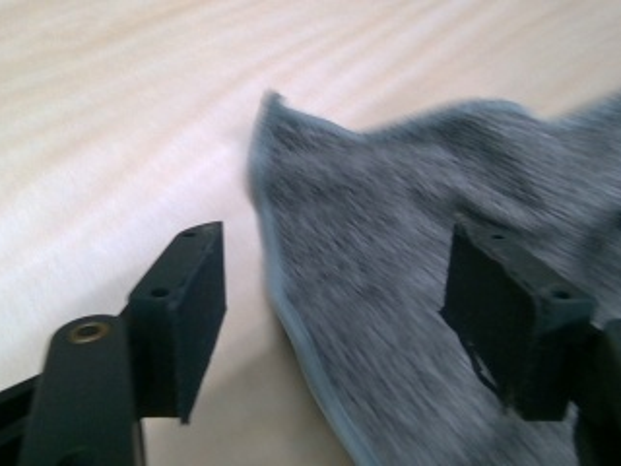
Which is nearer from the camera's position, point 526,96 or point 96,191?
point 96,191

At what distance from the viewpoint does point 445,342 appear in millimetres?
143

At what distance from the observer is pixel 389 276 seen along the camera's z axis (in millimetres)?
153

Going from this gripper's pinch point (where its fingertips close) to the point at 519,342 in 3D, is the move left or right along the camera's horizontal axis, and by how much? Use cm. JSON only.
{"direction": "right", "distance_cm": 3.0}

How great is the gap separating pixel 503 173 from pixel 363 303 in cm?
8.4

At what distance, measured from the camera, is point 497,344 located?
82mm

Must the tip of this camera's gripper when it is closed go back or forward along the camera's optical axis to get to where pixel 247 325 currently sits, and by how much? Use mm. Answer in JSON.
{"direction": "forward", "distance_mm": 27}

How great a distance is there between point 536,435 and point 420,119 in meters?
0.125

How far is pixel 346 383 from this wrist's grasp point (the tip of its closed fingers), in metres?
0.050

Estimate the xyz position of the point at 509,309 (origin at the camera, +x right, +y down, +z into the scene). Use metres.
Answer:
(0.037, 0.014, 0.079)

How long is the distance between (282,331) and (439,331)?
5.3cm

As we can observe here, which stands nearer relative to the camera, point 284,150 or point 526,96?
point 284,150

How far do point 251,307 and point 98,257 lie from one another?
0.178 ft

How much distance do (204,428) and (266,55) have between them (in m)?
0.148

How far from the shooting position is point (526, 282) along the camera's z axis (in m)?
0.076

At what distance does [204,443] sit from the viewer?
125 millimetres

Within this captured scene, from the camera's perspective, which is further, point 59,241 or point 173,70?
point 173,70

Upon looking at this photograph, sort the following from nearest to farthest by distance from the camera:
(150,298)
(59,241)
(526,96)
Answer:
1. (150,298)
2. (59,241)
3. (526,96)

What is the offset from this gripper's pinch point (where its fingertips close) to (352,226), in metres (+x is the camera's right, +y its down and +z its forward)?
(0.009, -0.010, 0.047)

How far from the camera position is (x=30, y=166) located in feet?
0.482

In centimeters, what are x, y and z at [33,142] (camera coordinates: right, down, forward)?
(-10.1, -3.3, 15.0)

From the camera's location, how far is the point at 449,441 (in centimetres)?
13.7

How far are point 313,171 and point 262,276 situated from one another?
47mm

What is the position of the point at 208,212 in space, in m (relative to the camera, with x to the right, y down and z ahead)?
(-0.037, -0.007, 0.154)

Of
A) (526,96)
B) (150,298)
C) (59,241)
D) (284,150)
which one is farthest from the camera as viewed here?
(526,96)

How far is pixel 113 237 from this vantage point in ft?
0.469

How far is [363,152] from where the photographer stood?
17.2 cm
